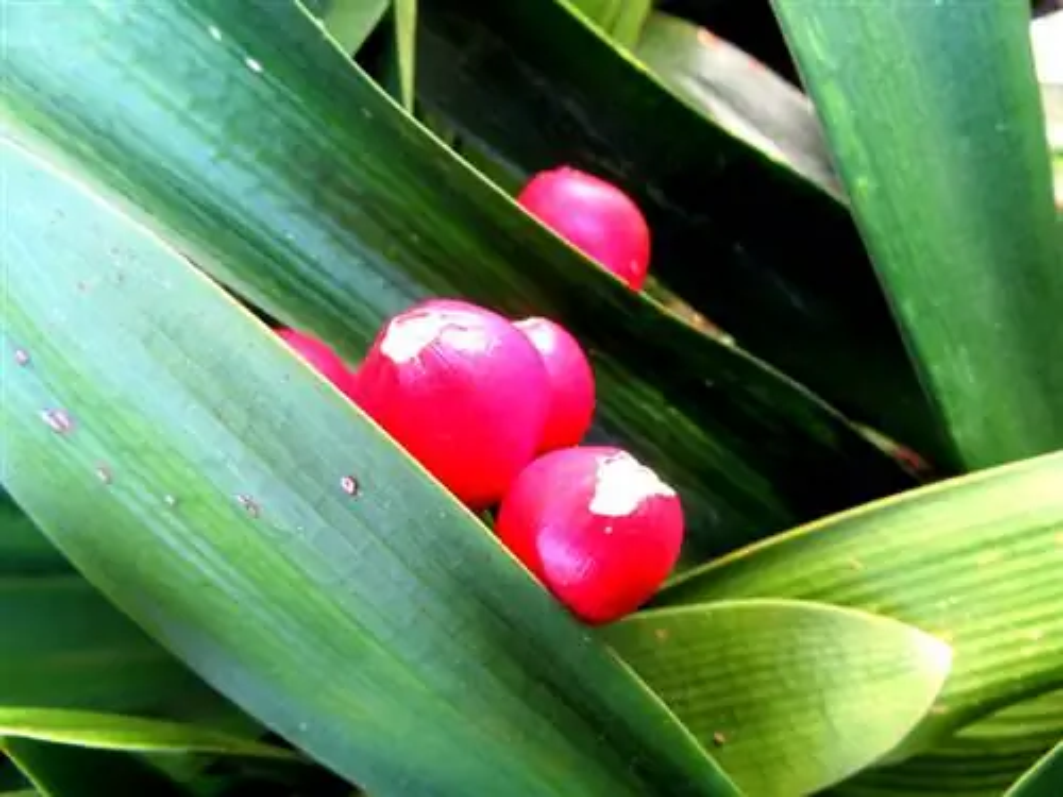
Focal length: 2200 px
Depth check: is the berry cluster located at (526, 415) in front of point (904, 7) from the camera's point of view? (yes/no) yes
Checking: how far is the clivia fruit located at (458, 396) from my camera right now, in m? 0.254
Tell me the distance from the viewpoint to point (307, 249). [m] 0.291
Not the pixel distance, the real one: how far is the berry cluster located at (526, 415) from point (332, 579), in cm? 3.1
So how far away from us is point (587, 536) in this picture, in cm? 25.1
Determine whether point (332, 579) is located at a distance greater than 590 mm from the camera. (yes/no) no
